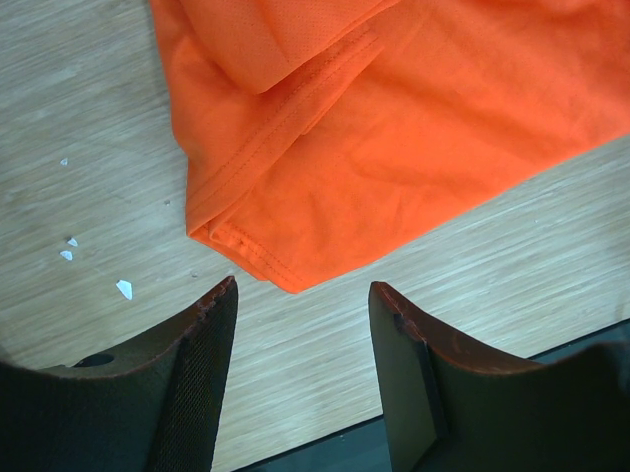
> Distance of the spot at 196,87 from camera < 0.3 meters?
Yes.
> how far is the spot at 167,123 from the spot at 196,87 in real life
0.041 meters.
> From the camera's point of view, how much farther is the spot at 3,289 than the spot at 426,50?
0.033 meters.
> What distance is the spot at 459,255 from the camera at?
0.297 meters.
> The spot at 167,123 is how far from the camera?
0.221 meters.
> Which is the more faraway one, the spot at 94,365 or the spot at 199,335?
The spot at 199,335.
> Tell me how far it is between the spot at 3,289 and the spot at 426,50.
0.299 meters.
